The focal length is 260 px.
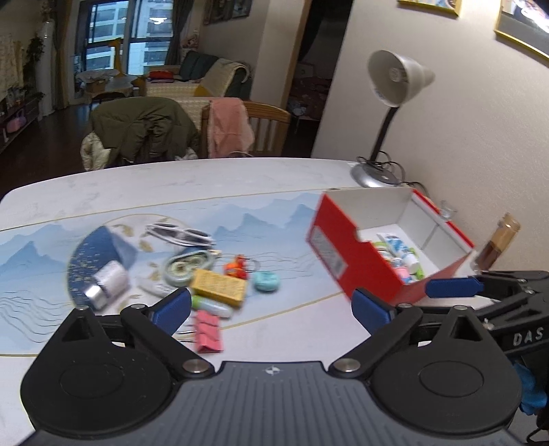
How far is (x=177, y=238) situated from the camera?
43.4 cm

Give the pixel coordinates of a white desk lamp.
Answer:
(395, 82)

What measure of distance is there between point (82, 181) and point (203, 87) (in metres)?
2.188

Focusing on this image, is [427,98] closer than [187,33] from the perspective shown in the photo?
Yes

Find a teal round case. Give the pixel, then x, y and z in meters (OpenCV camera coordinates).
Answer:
(266, 281), at (-0.008, 0.079, 0.378)

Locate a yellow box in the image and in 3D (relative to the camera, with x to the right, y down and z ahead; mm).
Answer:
(220, 286), at (-71, 79, 340)

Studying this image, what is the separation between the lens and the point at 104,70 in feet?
7.447

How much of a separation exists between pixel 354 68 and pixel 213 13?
316.2 cm

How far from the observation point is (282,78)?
2023 millimetres

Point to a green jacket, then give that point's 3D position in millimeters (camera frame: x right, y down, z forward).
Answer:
(144, 129), at (-634, -496, 1102)

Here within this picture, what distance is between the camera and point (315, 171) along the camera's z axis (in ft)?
2.456

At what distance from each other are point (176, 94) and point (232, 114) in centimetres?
153.2

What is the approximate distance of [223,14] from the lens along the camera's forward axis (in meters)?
2.351

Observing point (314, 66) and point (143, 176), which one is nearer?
point (143, 176)

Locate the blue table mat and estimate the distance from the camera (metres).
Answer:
(292,213), 0.561 metres

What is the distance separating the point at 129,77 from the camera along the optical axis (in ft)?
10.531

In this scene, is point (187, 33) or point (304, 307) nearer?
point (304, 307)

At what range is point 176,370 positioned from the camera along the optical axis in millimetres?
55

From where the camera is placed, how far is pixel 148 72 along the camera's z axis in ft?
10.833

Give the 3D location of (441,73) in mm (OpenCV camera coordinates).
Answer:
(609, -558, 649)

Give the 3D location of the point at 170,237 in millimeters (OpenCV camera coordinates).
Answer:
(-179, 16, 432)

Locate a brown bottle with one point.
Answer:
(498, 244)

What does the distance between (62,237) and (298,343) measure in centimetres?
45.7
